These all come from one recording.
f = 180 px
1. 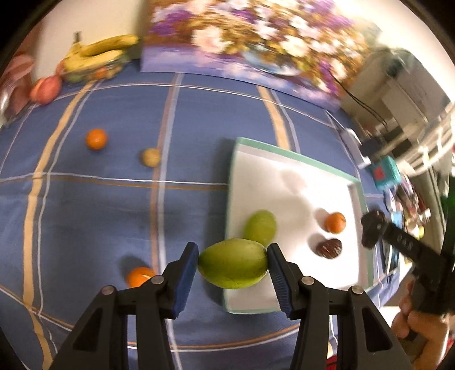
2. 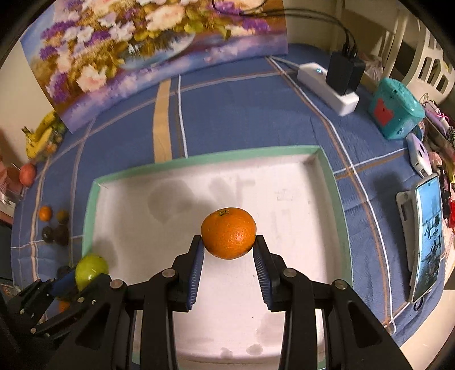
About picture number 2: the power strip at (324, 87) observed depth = 201 millimeters
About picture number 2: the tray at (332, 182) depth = 147 millimeters
